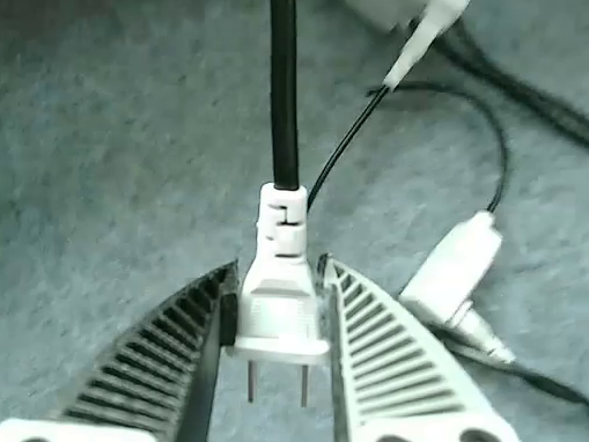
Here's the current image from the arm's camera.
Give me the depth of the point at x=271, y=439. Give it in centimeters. About 26.4 centimeters.
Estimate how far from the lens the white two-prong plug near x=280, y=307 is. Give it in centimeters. About 12.6 centimeters.
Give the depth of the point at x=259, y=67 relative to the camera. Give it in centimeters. About 29.9 centimeters.
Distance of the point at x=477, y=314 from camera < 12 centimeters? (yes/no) No.
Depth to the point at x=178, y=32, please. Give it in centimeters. About 30.3 centimeters.
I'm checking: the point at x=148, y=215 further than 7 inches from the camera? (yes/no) Yes.
